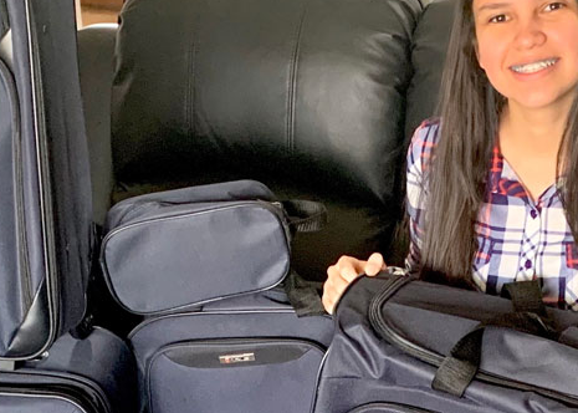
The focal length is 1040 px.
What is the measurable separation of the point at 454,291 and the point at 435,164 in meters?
0.21

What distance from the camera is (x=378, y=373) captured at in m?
1.17

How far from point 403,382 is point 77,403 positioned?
41 centimetres

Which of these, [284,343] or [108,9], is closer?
[284,343]

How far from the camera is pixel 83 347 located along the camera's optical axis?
1.35m

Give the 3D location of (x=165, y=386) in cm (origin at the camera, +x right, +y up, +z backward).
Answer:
(-16, -24, -139)

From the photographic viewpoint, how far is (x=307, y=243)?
1.75 metres

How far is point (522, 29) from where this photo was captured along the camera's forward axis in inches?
50.7

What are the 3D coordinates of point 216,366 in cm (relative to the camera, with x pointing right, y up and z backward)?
(-9, -21, -136)

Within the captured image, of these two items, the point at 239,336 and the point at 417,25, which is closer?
the point at 239,336

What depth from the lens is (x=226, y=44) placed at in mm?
1879

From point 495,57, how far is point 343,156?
559 mm

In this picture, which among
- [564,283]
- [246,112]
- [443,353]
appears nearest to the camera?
[443,353]

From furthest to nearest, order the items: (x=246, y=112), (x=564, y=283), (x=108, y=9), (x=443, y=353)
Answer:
(x=108, y=9), (x=246, y=112), (x=564, y=283), (x=443, y=353)

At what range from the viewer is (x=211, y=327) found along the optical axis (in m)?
1.36

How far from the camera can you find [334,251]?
5.63 feet

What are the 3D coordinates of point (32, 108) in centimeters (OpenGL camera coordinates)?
(-29, 11, -122)

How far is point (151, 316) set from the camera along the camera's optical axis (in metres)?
1.39

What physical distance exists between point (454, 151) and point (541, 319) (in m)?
0.32

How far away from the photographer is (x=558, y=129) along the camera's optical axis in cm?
135

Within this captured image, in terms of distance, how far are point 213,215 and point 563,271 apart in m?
0.46

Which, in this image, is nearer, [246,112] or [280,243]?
[280,243]

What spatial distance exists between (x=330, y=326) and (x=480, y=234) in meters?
0.25
